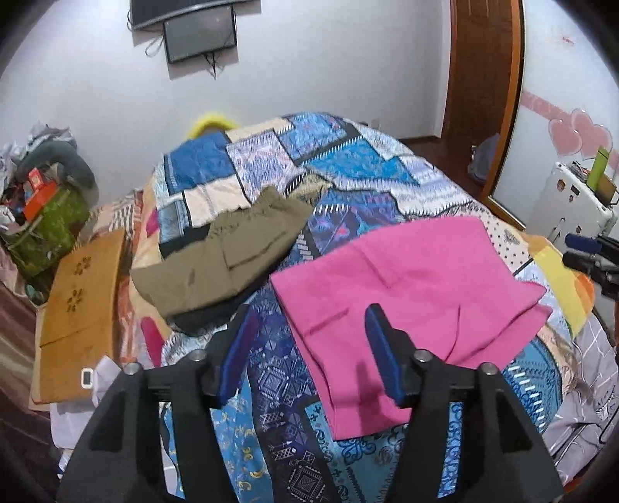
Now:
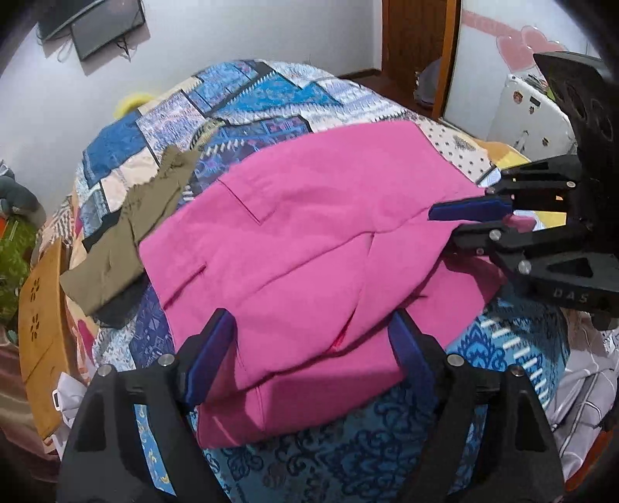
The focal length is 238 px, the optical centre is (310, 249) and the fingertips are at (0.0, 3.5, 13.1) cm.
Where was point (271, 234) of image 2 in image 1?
[395, 297]
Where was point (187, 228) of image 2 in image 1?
[328, 278]
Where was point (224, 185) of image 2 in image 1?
[361, 254]
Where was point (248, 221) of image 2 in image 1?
[378, 283]
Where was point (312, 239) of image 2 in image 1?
[424, 307]
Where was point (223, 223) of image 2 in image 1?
[359, 280]
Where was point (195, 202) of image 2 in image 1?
[333, 258]
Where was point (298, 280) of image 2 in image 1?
[417, 331]
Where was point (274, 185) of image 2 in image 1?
[398, 262]
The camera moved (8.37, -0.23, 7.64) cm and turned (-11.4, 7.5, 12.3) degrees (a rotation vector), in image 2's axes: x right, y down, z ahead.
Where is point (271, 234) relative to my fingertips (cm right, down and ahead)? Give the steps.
Same point in image 1: (395, 297)
Lens distortion: too large to triangulate
Estimated depth ≈ 15.3 cm
Right of the camera = (x - centre x) × depth / focal length = (271 - 310) × 15.3 / 238 = -2.5 cm
Down from the camera = (y - centre y) × depth / focal length = (234 - 249) × 15.3 / 238 = -1.0 cm
Offset = (right, down, depth) - fingertips = (-2.5, -1.0, 15.3) - (0.0, 3.5, 13.1) = (-2.5, -4.5, 2.2) cm
Would the fingertips close on that exact spot? no
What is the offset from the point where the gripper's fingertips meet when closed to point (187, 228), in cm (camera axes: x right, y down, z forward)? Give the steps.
Same point in image 1: (328, 278)
Lens distortion: too large to triangulate
Estimated depth ≈ 17.1 cm
Right of the camera ≈ -9.8 cm
Down from the camera ≈ -1.6 cm
Offset = (right, down, depth) - fingertips = (-9.8, -1.6, 17.1) - (0.0, 3.5, 13.1) = (-9.8, -5.1, 4.0) cm
Would the fingertips close on that exact spot? no
